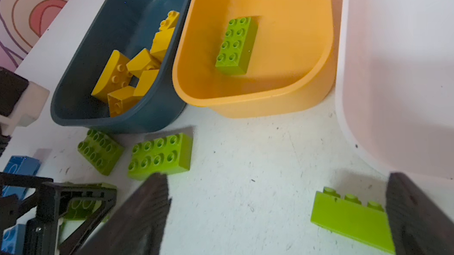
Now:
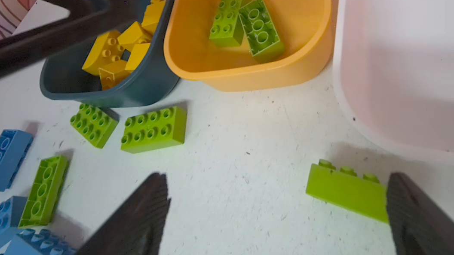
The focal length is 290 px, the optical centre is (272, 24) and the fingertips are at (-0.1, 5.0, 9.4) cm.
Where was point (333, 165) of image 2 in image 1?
[337, 192]
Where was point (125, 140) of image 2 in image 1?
[132, 167]
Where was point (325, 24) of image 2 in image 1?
[328, 51]
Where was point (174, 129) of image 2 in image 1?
[180, 155]
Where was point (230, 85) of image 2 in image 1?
[235, 111]
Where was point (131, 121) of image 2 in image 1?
[138, 147]
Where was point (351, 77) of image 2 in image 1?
[354, 103]
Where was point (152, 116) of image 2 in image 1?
[159, 142]
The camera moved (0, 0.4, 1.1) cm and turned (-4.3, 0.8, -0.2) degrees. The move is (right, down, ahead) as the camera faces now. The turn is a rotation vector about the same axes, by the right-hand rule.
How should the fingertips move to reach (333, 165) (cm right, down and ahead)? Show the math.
In image 1: (337, 192)
Lens distortion: small
Without the rotation = (337, 192) rotated by (4.3, -0.8, 0.2) degrees = (330, 164)
Disparity in x = 330 - 333 = -3 px, too small to triangulate
Estimated depth ≈ 23.1 cm
Right of the camera ≈ 4.9 cm
Down from the camera ≈ 10.5 cm
From the fingertips = (right, down, depth) - fingertips = (4.9, 10.5, 23.1) - (-0.1, 5.0, 9.4) = (5.0, 5.5, 13.7) cm
Between the fingers? no
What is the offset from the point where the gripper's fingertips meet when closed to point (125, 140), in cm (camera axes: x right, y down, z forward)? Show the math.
In image 1: (132, 167)
Lens distortion: small
Without the rotation = (132, 167) rotated by (4.3, -0.8, 0.2) degrees = (131, 141)
Disparity in x = 131 - 125 = 6 px, too small to triangulate
Estimated depth ≈ 29.3 cm
Right of the camera ≈ -14.8 cm
Down from the camera ≈ 11.0 cm
From the fingertips = (right, down, depth) - fingertips = (-14.8, 11.0, 29.3) - (-0.1, 5.0, 9.4) = (-14.7, 6.0, 19.9) cm
Between the fingers? no
